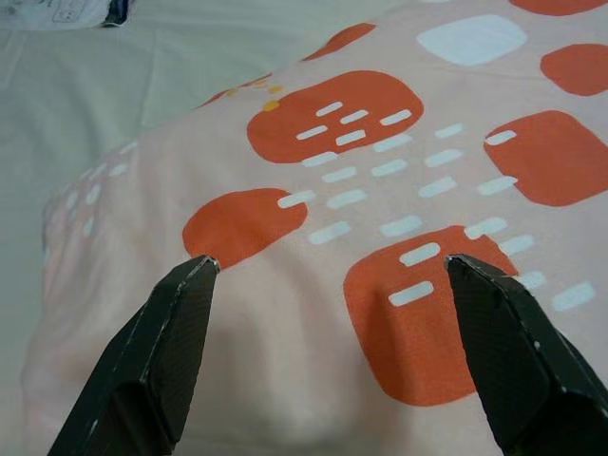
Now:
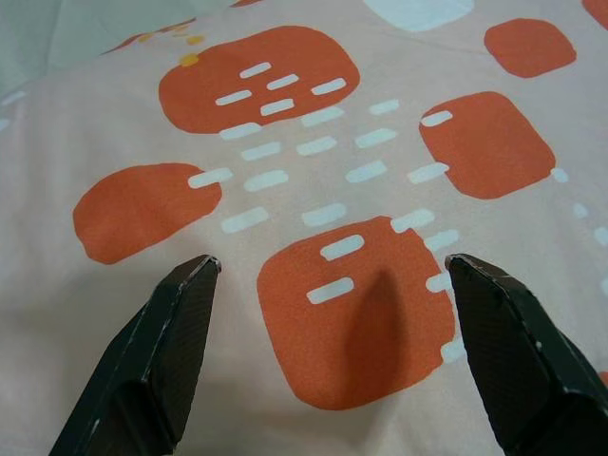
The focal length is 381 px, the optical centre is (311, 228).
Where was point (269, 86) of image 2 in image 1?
[342, 121]
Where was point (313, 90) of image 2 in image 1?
[381, 122]
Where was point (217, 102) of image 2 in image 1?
[297, 137]
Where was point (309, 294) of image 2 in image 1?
[391, 297]
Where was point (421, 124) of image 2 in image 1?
[485, 144]
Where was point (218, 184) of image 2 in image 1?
[303, 204]
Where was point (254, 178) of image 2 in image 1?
[334, 197]
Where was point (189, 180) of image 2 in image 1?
[278, 201]
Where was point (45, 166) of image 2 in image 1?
[157, 198]
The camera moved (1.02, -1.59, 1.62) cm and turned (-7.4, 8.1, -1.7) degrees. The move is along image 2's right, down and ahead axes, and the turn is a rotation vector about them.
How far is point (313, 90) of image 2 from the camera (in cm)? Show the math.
Same point in image 1: (381, 122)
Lens distortion: small
With the camera's turn undone = (381, 122) rotated by (7.4, -8.1, 1.7) degrees = (332, 70)
Parallax in y = 70 - 90 = -20 px
Pixels from centre = 70 - 228 = -158 px
Depth = (focal length × move down - pixels from centre × move ahead) / parallax = (381 × (-1.59) - (-158) × 1.62) / (-20) = (-605.79 - (-255.96)) / (-20) = -349.83 / (-20) = 17.5 cm
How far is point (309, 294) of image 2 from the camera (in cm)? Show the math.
Same point in image 1: (391, 297)
Lens distortion: small
With the camera's turn undone = (391, 297) rotated by (7.4, -8.1, 1.7) degrees = (334, 248)
Parallax in y = 248 - 294 = -46 px
Pixels from centre = 248 - 228 = 20 px
Depth = (focal length × move down - pixels from centre × move ahead) / parallax = (381 × (-1.59) - 20 × 1.62) / (-46) = (-605.79 - 32.4) / (-46) = -638.19 / (-46) = 13.9 cm
